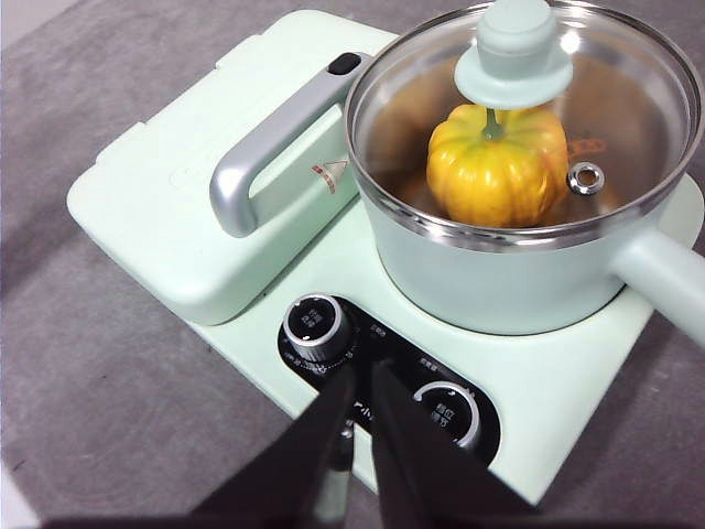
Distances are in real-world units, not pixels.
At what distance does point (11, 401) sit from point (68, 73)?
434mm

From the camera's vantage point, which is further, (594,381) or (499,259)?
(594,381)

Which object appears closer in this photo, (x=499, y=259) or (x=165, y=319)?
(x=499, y=259)

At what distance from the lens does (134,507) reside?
30.5 cm

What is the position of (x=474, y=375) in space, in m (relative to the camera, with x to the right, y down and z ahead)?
(0.058, 0.058, 0.256)

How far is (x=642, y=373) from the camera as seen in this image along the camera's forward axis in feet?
0.967

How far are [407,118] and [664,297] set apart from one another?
0.165 m

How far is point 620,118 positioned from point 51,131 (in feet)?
1.855

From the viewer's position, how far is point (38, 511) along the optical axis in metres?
0.315

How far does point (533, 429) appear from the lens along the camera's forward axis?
0.236 meters

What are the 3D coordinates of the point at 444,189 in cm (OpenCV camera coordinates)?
(4.8, -4.3, 28.6)

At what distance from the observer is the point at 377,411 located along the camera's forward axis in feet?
0.348

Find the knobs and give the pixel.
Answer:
(317, 327)

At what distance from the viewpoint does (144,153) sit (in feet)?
1.170

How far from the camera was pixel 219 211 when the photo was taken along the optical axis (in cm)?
28.2

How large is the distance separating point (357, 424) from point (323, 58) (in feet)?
0.899

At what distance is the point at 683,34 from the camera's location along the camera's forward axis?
453mm

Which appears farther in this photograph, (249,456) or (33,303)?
(33,303)
